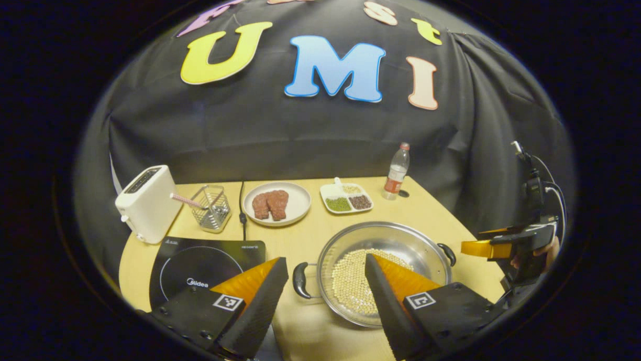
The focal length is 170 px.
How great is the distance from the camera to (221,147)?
0.539 metres

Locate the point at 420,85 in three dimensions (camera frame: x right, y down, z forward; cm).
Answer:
(44.7, -49.2, 53.2)

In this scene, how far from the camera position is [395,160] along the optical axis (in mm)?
548

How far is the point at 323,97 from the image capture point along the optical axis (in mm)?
519

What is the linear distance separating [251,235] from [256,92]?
1.671 feet

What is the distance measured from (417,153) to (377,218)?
0.478 metres

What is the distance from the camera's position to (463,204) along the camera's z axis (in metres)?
0.741

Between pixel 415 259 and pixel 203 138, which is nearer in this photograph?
pixel 415 259

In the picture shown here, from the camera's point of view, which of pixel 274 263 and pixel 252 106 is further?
pixel 252 106

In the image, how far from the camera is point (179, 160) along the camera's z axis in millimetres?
511

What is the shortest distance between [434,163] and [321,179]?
2.156 feet

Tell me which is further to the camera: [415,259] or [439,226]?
[439,226]

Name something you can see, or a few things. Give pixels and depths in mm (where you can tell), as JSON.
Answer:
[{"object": "wire basket", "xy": [211, 207]}, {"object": "soybeans", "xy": [349, 280], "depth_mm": 263}, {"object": "induction cooktop", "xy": [197, 268], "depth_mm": 224}, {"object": "toaster", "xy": [144, 202]}]

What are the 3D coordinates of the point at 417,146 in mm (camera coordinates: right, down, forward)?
(469, -194, 702)

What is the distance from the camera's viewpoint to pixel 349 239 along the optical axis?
0.341 metres

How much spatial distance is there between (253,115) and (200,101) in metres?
0.228

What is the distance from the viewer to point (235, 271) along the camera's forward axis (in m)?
0.246

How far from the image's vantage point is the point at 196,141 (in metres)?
0.494
